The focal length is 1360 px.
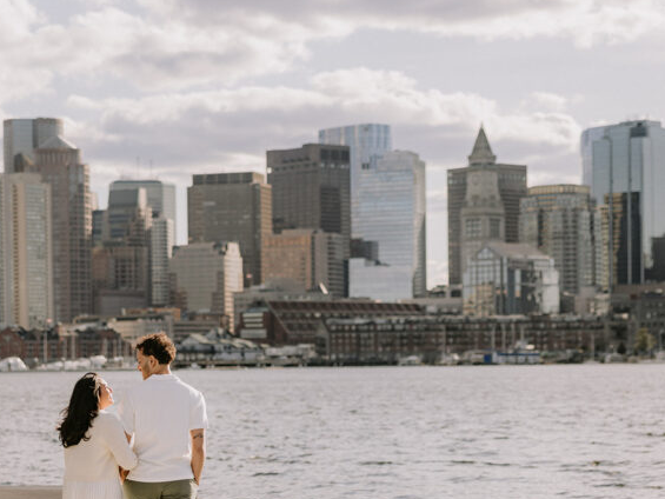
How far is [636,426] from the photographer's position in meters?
76.6

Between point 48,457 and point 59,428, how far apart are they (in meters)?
43.2

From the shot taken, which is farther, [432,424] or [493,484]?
[432,424]

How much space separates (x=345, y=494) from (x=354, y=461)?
471 inches

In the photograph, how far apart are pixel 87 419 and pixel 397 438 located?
180ft

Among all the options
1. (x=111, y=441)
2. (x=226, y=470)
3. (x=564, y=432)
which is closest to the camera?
(x=111, y=441)

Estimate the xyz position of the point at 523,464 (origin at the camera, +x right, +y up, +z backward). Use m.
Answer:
(6.94, -7.83, -49.68)

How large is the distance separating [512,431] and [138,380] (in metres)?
61.5

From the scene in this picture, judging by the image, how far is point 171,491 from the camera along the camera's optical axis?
1155 centimetres

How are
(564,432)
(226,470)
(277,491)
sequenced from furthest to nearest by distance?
(564,432)
(226,470)
(277,491)

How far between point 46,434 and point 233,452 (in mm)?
18194

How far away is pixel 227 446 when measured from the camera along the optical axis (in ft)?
197

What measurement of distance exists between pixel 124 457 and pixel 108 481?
1.29 feet

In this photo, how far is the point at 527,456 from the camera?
177 feet

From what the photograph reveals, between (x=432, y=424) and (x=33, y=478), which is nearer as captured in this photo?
(x=33, y=478)

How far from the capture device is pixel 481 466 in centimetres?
4828

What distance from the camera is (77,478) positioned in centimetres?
1164

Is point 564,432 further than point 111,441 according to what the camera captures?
Yes

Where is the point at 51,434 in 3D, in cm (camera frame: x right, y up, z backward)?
(-1466, -967, -6994)

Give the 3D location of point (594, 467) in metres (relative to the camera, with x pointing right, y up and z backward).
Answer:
(9.26, -7.72, -48.29)

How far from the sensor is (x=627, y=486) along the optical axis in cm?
4137

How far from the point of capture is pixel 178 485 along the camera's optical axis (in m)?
11.5

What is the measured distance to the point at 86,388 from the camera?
1163cm
